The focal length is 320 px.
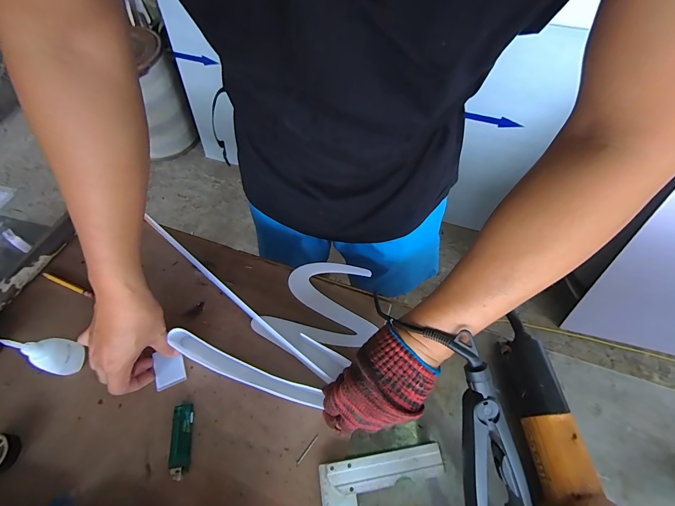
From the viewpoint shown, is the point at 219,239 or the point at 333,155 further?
the point at 219,239

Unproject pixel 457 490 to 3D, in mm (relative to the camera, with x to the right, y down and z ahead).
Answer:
(145, 287, 386)

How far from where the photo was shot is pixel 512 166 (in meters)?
1.056

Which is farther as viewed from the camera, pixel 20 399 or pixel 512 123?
pixel 512 123

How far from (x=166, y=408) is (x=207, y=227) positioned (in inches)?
46.60

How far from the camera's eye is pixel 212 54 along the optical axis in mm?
1272

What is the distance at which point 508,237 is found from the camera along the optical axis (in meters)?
0.277

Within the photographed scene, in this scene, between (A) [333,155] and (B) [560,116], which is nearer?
(A) [333,155]

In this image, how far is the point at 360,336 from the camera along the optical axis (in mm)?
459

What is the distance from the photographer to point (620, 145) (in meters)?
0.211

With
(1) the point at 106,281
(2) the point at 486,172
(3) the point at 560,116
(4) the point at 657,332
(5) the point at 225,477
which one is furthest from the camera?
(4) the point at 657,332

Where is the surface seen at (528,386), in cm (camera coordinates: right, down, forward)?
(23.7, 16.5, 39.5)

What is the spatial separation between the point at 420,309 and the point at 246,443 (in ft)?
0.908

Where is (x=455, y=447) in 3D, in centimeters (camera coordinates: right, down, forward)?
(15.1, 24.8, 40.8)

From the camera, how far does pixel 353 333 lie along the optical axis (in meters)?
0.463

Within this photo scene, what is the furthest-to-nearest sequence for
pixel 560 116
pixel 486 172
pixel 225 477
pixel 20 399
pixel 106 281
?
1. pixel 486 172
2. pixel 560 116
3. pixel 20 399
4. pixel 225 477
5. pixel 106 281

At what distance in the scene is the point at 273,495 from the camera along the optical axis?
1.236 feet

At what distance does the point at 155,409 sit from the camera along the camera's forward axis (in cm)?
42.2

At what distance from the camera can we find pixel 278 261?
739mm

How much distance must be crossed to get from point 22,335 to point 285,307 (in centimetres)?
37.6

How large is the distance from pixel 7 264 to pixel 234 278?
1.447ft

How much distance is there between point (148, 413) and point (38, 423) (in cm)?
14.1

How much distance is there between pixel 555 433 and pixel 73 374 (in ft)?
2.031
